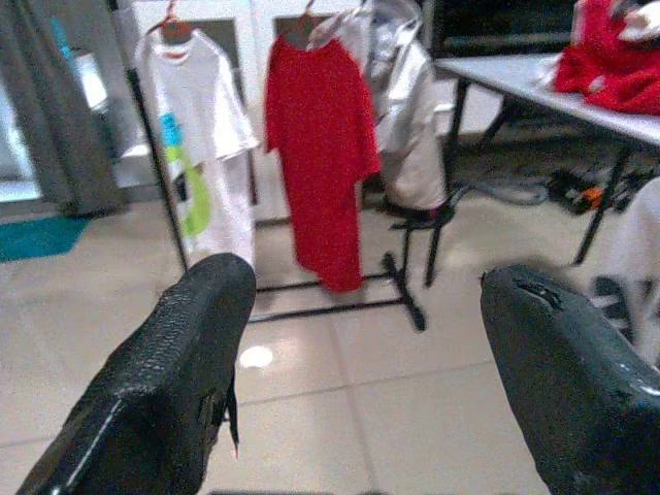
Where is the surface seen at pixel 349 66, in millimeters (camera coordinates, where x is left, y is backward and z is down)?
(-33, -873, -382)

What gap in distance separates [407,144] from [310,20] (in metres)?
0.40

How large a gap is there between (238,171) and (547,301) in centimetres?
92.8

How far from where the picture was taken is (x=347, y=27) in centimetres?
94.3

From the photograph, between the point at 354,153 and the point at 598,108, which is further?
the point at 354,153

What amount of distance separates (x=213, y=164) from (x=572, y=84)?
2.403ft

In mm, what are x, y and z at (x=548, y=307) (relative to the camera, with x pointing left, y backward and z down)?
(-39, -75, 11)

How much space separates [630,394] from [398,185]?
1062 millimetres

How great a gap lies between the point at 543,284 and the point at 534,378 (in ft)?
0.06

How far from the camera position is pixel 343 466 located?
893 millimetres

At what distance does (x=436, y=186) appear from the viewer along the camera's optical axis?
1.07 m

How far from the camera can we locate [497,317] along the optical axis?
93 millimetres

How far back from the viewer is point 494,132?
3.587 ft

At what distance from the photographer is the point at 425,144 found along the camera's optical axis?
39.75 inches

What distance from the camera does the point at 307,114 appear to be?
0.99 metres

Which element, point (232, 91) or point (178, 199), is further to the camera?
point (178, 199)

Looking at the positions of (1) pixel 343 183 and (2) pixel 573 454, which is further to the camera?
(1) pixel 343 183

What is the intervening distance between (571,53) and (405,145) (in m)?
0.40

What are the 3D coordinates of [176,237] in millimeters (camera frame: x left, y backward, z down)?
(424, -1125, -28)

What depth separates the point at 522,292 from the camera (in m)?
0.08

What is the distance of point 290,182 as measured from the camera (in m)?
1.15

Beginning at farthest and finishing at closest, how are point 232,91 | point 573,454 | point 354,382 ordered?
point 354,382
point 232,91
point 573,454

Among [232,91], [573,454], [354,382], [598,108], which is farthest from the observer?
[354,382]
